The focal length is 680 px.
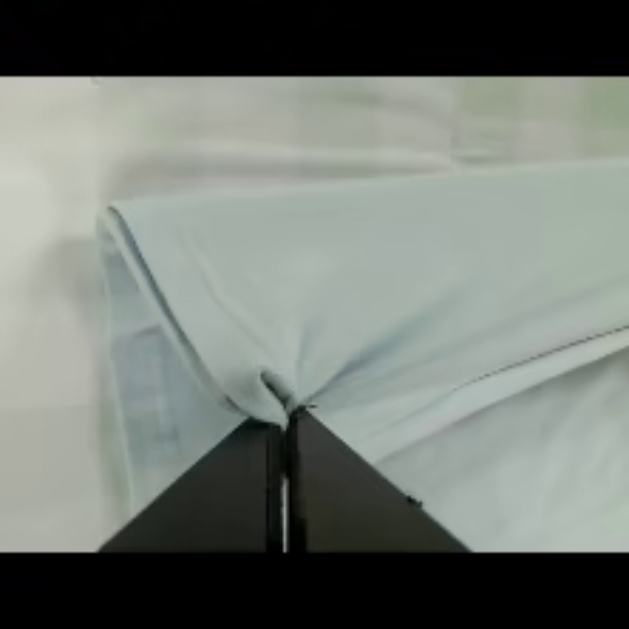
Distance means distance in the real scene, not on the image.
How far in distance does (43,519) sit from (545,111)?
28.5 cm

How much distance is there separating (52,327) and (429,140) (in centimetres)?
17.7

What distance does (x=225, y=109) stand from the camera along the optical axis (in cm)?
25.8

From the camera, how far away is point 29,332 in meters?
0.237

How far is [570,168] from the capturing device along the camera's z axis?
34.4 cm

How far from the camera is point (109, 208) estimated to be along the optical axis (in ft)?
0.798

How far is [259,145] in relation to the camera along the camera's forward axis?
0.875ft

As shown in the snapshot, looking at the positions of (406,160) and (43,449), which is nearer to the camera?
(43,449)

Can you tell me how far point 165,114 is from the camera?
24.8 cm

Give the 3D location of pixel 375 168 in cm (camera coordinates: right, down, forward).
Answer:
(2.6, -6.2, 29.3)

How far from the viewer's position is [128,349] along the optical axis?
0.833 feet

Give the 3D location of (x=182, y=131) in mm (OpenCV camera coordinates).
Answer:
(-49, -68, 252)

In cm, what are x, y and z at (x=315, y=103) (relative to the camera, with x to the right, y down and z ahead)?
(0.1, -8.5, 27.5)

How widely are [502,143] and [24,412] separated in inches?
9.37

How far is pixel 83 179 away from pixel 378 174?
12.3cm

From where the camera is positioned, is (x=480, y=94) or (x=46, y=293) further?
(x=480, y=94)

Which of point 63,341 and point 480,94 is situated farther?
point 480,94

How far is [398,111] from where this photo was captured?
293 millimetres

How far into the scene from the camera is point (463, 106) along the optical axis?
1.009 feet

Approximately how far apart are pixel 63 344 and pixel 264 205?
0.094m

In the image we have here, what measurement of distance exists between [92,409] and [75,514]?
0.041 metres
